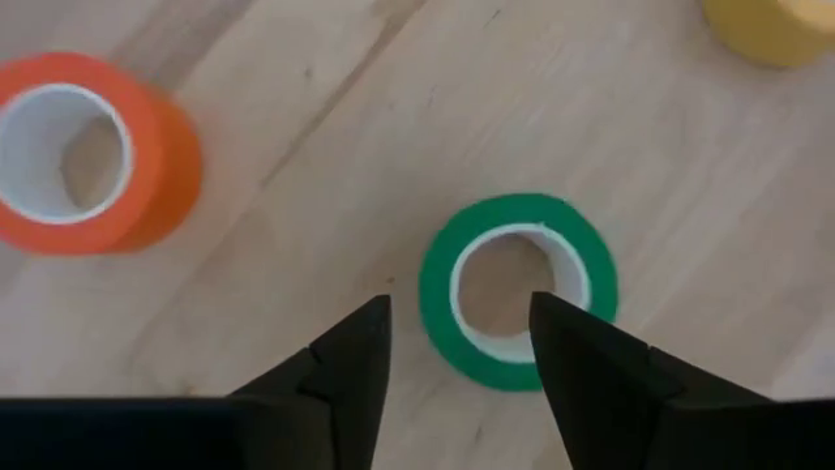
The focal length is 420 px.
What's the forward offset of the green tape roll from the fingertips along the tool axis?
=> 1.1 inches from the fingertips.
If I want the fingers aimed exactly at the green tape roll, how do I shift them without going forward?
=> Jog 1.0 inches right and 0.6 inches up.
